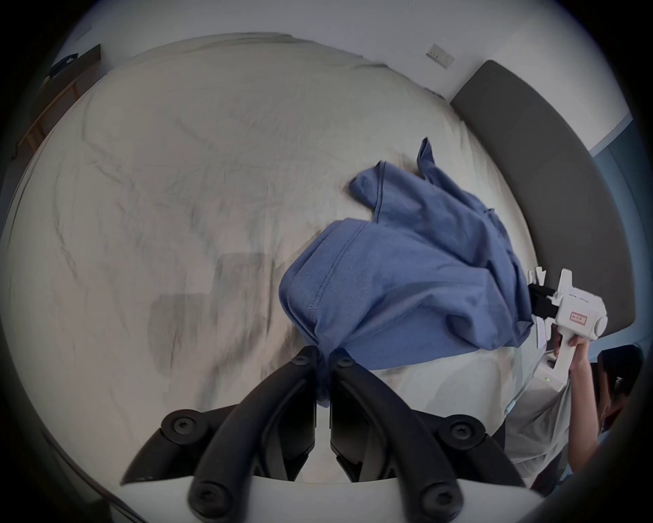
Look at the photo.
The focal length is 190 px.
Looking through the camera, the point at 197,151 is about 17.7 centimetres away.
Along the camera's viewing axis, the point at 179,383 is 11.0 centimetres out.
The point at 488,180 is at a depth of 48.1 centimetres.
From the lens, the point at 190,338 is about 12.7 centimetres away.
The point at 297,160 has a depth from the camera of 21.7 centimetres.
